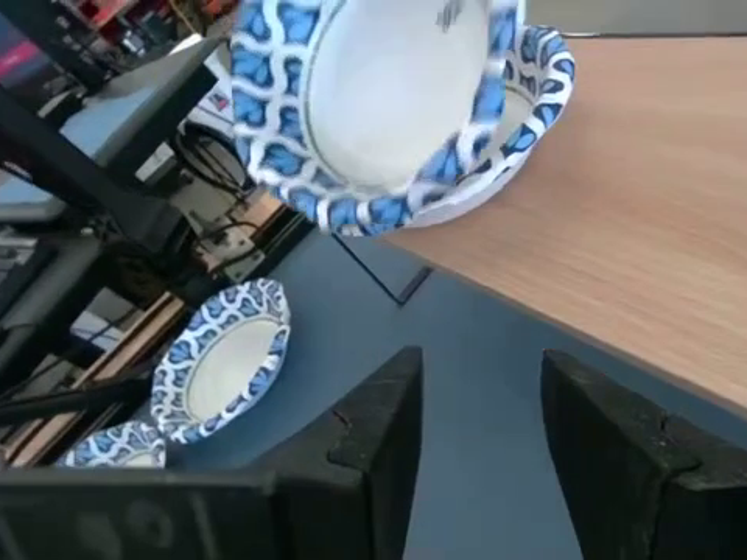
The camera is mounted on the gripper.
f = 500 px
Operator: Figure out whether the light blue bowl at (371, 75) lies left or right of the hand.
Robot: left
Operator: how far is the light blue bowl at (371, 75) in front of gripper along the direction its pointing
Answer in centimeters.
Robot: 25.1
